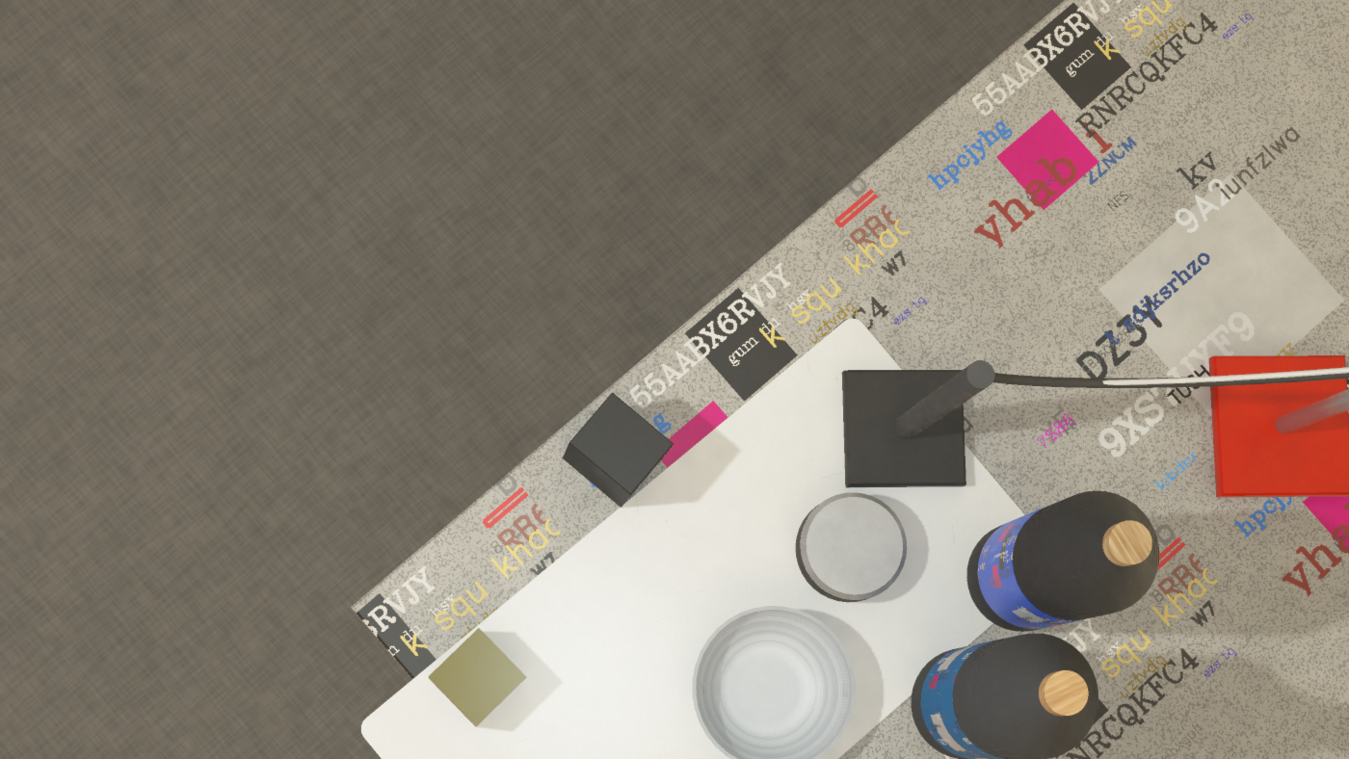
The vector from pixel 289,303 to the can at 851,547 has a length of 91 centimetres.
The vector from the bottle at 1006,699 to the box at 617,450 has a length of 36 centimetres.
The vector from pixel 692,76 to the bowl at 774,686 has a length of 96 centimetres.
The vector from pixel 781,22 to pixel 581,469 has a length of 94 centimetres.
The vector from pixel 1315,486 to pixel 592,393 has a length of 89 centimetres.
